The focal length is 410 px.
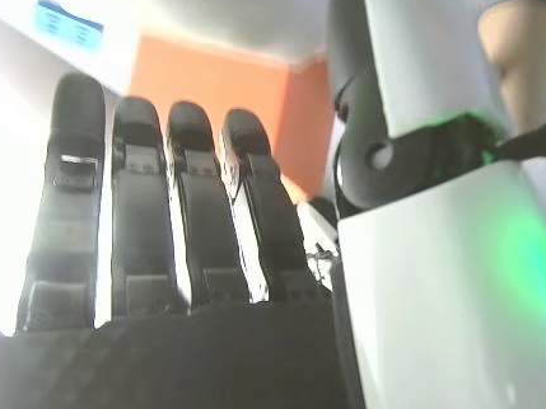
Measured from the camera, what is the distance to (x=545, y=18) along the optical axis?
192 millimetres

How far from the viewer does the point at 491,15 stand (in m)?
0.202

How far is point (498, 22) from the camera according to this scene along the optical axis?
0.197 m

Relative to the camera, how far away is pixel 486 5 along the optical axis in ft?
0.676

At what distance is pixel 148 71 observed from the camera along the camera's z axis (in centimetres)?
21.7
